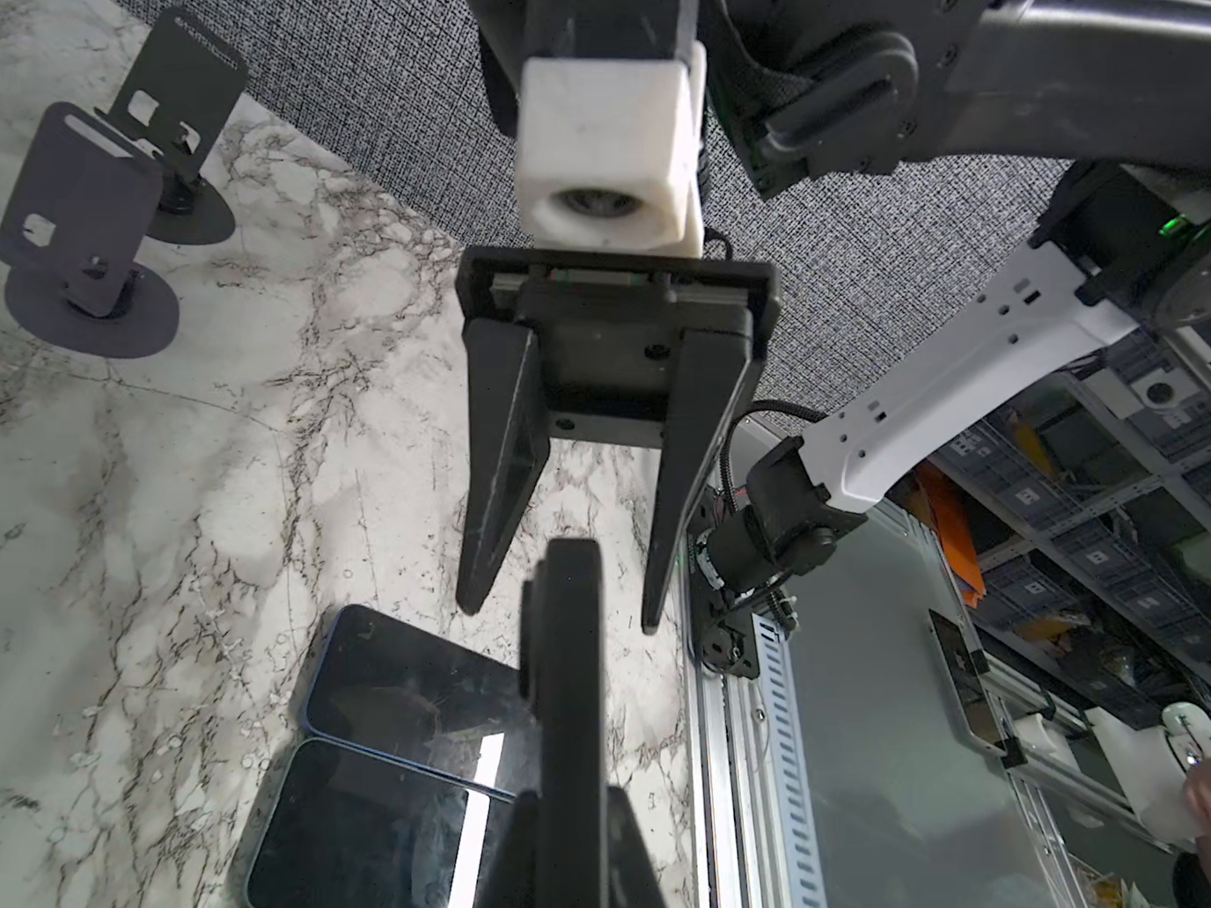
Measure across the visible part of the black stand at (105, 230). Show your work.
True size ≈ 11.7 cm
Edges: (52, 344), (142, 154)
Size in pixels = sqrt((142 - 52)^2 + (344 - 154)^2) = 210 px
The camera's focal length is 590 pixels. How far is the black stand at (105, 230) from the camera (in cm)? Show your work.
Distance = focal length * true size / size in pixels = 590 * 11.7 / 210 = 32.9 cm
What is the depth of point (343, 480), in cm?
39.5
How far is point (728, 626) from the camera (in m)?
0.52
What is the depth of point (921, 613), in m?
0.79
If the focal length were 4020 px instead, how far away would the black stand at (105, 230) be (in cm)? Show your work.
Distance = focal length * true size / size in pixels = 4020 * 11.7 / 210 = 224.0 cm
